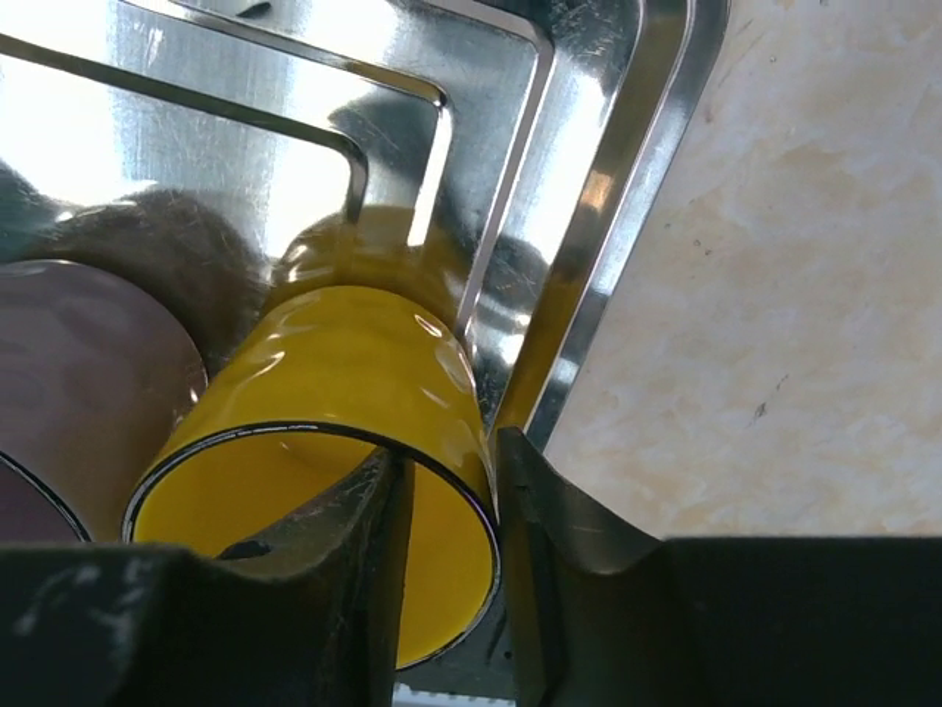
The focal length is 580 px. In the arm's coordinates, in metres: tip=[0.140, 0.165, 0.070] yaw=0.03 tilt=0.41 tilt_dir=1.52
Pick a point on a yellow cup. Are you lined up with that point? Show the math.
Yellow cup: pixel (345, 371)
Going straight down, the gripper lands at: (456, 436)
Offset right in the image ≈ -0.026 m
Offset up in the image ≈ 0.020 m
Image right, in the arm's axes = (cos(yaw), sin(yaw)) = (cos(0.03), sin(0.03)) = (1.000, 0.030)
Image up, in the arm's axes = (-sin(yaw), cos(yaw)) = (-0.030, 1.000)
Move = offset right × image right + offset up × image up = -0.026 × (1.000, 0.030) + 0.020 × (-0.030, 1.000) = (-0.027, 0.019) m
New position = tip + move = (0.140, 0.165) + (-0.027, 0.019) = (0.113, 0.184) m
Length of the move = √((-0.027)² + 0.019²) = 0.033 m
Lined up (within 0.02 m)? 0.033 ≥ 0.02, so no
